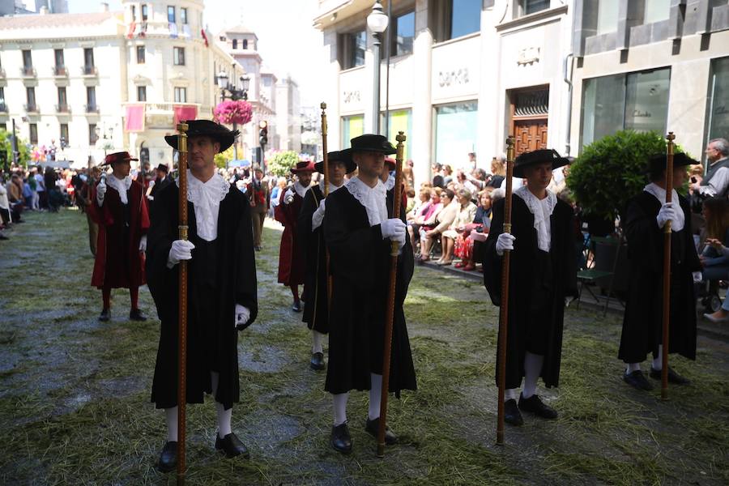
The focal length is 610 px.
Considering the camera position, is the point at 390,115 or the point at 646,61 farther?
the point at 390,115

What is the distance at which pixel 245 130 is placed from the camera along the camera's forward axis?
7069 centimetres

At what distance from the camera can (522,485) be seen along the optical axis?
12.1 ft

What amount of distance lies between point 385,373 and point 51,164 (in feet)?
140

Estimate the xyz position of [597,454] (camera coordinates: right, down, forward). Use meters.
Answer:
(1.58, 1.43, 4.11)

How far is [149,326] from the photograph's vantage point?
7.29 metres

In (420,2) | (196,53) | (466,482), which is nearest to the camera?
(466,482)

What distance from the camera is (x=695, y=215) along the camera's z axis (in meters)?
8.09

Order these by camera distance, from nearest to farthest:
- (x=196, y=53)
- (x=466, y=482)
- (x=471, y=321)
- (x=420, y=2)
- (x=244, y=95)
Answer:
(x=466, y=482), (x=471, y=321), (x=420, y=2), (x=244, y=95), (x=196, y=53)

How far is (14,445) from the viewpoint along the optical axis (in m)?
4.14

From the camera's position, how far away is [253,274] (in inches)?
155

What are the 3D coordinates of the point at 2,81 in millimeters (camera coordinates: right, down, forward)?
(-35678, -15941, 59938)

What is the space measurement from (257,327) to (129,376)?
1.91 m

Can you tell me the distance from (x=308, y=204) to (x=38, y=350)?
3194mm

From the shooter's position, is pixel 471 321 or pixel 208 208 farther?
pixel 471 321

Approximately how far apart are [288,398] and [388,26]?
34.4 ft

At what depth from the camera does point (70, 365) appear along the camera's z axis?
5.83 metres

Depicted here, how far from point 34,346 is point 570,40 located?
12.1 metres

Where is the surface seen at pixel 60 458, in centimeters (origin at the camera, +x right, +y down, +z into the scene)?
(-198, 140, 396)

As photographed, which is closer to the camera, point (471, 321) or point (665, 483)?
point (665, 483)

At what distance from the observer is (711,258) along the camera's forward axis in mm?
7535

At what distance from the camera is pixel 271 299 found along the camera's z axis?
8.76m

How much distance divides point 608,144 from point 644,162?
512 mm
